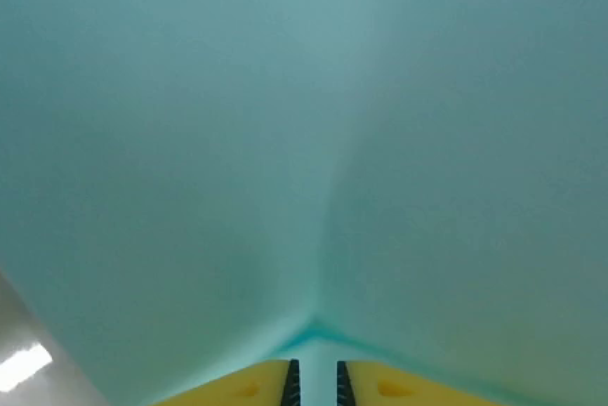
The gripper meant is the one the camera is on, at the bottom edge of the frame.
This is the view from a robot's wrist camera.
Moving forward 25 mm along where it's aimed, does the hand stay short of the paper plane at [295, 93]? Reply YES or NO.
YES
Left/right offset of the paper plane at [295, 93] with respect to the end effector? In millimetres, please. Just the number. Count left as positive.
5
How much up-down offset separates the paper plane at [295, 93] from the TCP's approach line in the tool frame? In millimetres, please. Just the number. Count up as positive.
33
